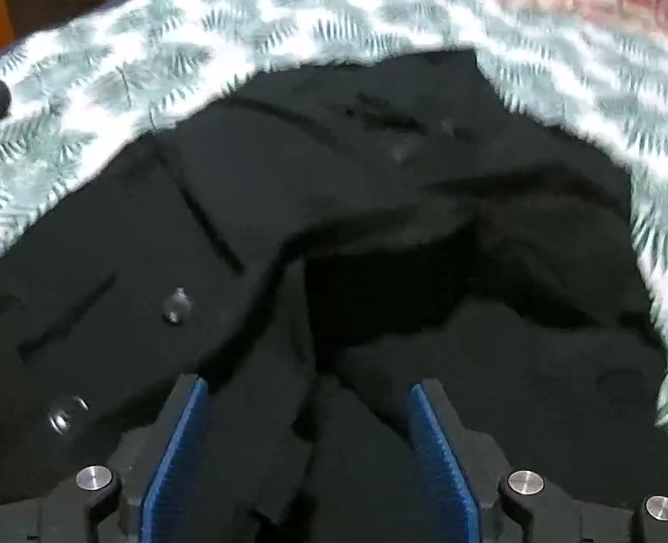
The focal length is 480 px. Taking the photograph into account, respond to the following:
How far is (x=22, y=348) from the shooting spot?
0.823 feet

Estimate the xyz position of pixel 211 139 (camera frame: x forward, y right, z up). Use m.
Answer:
(0.405, -0.107, 0.117)

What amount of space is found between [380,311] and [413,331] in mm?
24

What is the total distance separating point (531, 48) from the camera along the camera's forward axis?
2.126ft

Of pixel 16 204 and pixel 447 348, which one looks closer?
pixel 447 348

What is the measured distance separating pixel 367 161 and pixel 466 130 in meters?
0.117

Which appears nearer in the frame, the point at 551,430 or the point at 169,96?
the point at 551,430

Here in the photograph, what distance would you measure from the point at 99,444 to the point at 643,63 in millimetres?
916

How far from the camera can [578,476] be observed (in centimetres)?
18.7

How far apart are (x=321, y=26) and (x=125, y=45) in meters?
0.296

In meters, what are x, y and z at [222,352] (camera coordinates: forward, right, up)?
(0.245, -0.058, -0.042)

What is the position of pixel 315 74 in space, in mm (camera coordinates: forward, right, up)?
(504, -18, 218)

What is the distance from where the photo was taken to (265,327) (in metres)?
0.261

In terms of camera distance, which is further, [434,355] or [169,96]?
[169,96]

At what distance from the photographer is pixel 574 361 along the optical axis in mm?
265

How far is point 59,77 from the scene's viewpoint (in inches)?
22.28

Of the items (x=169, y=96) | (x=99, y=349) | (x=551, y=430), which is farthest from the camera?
(x=169, y=96)

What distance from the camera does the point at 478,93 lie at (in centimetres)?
49.0

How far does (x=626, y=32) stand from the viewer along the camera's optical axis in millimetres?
780

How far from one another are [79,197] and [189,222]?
0.332ft

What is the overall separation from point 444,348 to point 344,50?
476 mm

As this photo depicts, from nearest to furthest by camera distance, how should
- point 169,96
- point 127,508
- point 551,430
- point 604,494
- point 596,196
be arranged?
point 127,508, point 604,494, point 551,430, point 596,196, point 169,96

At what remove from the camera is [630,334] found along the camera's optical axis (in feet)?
0.912
